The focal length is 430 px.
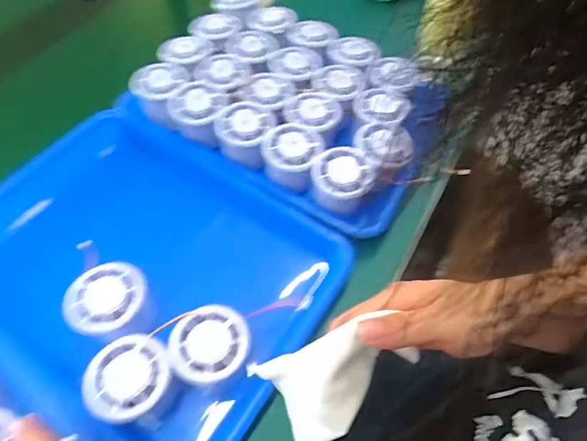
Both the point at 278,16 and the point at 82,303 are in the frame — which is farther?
the point at 278,16

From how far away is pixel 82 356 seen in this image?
35.3 cm

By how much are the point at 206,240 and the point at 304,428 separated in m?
0.23

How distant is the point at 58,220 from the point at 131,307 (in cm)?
17.1

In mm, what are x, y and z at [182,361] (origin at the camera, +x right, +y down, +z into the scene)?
(-82, 103, 314)

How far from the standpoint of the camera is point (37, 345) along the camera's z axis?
0.35 meters

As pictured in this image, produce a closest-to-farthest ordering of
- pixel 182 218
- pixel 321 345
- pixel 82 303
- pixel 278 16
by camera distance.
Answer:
pixel 321 345 < pixel 82 303 < pixel 182 218 < pixel 278 16

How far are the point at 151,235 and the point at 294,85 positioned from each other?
229 millimetres

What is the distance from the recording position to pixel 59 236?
44.4 centimetres

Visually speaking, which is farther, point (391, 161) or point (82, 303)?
point (391, 161)

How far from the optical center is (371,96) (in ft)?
1.55

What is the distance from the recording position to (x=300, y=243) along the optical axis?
0.44 metres

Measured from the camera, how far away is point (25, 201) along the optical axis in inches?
16.85

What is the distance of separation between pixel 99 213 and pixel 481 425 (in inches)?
16.36

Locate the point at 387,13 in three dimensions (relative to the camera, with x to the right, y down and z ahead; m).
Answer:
(0.153, -0.336, 0.694)

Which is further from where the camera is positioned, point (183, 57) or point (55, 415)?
point (183, 57)

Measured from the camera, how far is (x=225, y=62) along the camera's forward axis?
0.48 metres

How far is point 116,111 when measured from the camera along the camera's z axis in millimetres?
474

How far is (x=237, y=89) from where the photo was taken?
1.516ft

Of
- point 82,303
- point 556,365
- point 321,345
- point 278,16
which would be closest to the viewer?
point 321,345

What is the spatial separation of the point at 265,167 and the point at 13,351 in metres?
0.27

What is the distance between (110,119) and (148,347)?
0.27m

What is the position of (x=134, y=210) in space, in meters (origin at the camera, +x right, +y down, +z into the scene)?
(-0.170, -0.010, 0.458)
